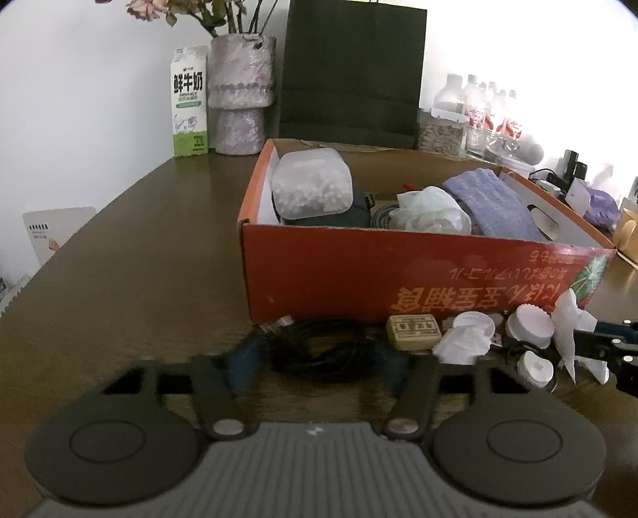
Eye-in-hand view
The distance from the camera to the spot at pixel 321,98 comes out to 48 cm.
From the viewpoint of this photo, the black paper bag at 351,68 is 45 cm away.
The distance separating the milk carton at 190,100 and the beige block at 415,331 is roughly 57 cm.
